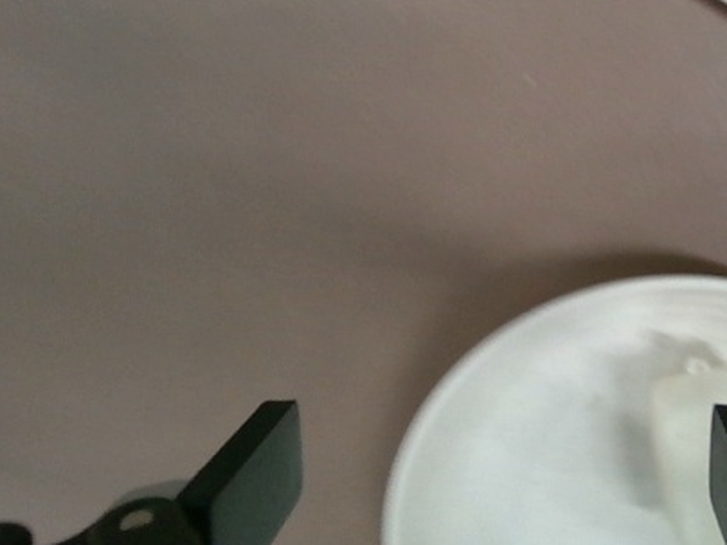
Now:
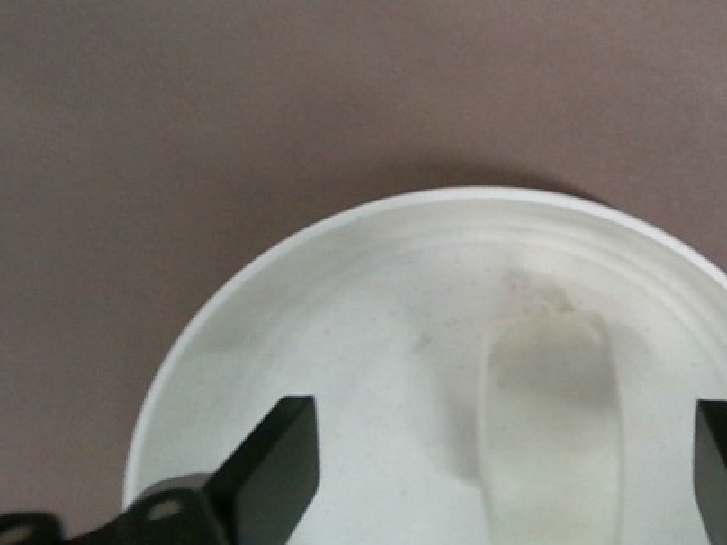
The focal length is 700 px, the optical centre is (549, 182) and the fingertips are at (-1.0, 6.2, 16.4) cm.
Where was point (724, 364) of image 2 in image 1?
out of view
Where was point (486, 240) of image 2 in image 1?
[639, 314]
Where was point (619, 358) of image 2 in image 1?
out of view
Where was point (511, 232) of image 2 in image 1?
[659, 306]
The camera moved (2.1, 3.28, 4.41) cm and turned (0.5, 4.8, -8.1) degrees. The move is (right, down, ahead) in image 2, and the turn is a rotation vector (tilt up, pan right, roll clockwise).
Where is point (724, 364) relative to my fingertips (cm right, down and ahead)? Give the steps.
Same point in image 1: out of view, so can't triangulate
Depth: about 19.9 cm
Right of the camera = (x - centre x) * depth / focal length = (724 - 549) * 19.9 / 700 = 5.0 cm
Down from the camera = (y - centre y) * depth / focal length = (364 - 182) * 19.9 / 700 = 5.2 cm
From the fingertips = (right, down, depth) - fingertips = (5.0, 5.2, 19.9) - (-1.0, 6.2, 16.4) = (6.0, -1.0, 3.5) cm
If I closed now, would that point be between the fingertips? no
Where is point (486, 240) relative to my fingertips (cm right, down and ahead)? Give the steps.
Same point in image 1: (639, 314)
Lens distortion: small
With the camera's turn undone = (639, 314) rotated by (-0.5, -4.8, 8.1) degrees = (560, 327)
Shift in y = 327 - 240 = 87 px
Pixels from centre = 327 - 182 = 145 px
Depth = (focal length * move down - pixels from centre * move ahead) / shift = (700 * 3.28 - 145 * 4.41) / 87 = (2296 - 639.45) / 87 = 1656.55 / 87 = 19.0 cm
Right of the camera = (x - centre x) * depth / focal length = (486 - 549) * 19.0 / 700 = -1.7 cm
Down from the camera = (y - centre y) * depth / focal length = (240 - 182) * 19.0 / 700 = 1.6 cm
From the fingertips = (right, down, depth) - fingertips = (-1.7, 1.6, 19.0) - (-1.0, 6.2, 16.4) = (-0.7, -4.6, 2.6) cm
If I closed now, would that point be between the fingertips? no
